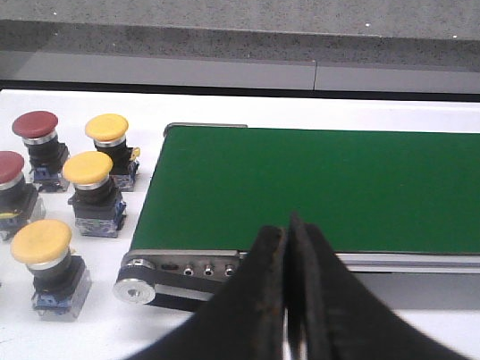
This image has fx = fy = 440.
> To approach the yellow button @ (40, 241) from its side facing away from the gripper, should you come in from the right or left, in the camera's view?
left
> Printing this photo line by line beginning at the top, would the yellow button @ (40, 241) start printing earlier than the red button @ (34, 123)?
no
